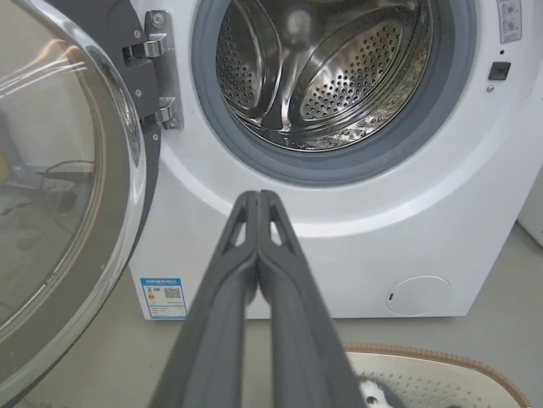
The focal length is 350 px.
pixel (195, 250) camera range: 21.2 inches.
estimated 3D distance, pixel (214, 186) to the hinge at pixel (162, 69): 6.9 inches.
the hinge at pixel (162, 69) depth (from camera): 15.2 inches.
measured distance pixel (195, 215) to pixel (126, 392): 12.8 inches.
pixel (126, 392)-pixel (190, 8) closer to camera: Pixel (190, 8).
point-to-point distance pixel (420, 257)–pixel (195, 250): 14.2 inches.
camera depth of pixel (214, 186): 19.4 inches.
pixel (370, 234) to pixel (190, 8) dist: 15.5 inches.
